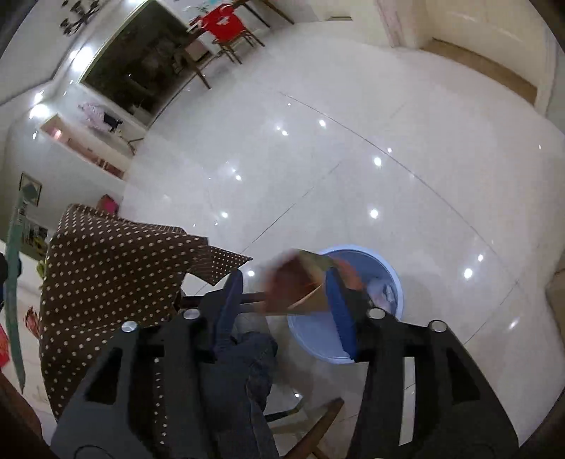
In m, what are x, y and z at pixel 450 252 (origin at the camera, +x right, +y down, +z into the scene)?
(0.505, 0.102, 0.515)

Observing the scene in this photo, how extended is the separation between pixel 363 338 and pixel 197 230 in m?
1.232

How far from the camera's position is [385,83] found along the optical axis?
0.872m

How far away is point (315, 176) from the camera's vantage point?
887 mm

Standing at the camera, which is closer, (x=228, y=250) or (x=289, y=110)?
(x=228, y=250)

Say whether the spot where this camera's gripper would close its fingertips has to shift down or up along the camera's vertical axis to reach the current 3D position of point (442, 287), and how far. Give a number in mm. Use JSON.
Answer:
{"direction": "down", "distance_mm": 165}

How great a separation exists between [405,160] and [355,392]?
32.13 inches

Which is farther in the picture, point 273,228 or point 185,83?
point 185,83

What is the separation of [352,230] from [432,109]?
2.127 feet

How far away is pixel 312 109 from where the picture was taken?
1067 mm

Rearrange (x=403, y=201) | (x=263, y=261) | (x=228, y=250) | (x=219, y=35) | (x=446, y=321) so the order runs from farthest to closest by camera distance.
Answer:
1. (x=219, y=35)
2. (x=228, y=250)
3. (x=263, y=261)
4. (x=403, y=201)
5. (x=446, y=321)

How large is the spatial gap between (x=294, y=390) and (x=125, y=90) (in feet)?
18.360

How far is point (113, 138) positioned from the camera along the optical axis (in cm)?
308.8

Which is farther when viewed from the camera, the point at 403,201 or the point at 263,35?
the point at 263,35

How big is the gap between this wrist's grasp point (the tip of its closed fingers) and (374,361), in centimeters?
8.0

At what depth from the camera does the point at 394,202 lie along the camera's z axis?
67.2 centimetres

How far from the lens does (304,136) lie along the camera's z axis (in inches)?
40.06

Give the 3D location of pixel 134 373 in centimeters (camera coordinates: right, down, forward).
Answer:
(-4.6, 4.7, 4.2)

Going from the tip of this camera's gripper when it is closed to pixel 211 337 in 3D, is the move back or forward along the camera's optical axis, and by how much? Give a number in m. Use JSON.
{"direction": "back", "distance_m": 0.064}

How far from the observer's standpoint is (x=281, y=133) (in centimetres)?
111.2

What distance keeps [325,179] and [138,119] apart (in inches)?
183.27

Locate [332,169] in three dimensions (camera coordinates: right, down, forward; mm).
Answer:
(199, -200, 857)

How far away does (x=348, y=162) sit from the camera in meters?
0.829

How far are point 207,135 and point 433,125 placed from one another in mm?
1593

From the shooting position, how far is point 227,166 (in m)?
1.266

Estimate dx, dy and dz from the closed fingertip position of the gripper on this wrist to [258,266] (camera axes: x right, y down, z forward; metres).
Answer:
(-0.103, 0.159, 0.743)

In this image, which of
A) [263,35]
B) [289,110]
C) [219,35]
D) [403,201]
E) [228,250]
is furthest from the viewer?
[263,35]
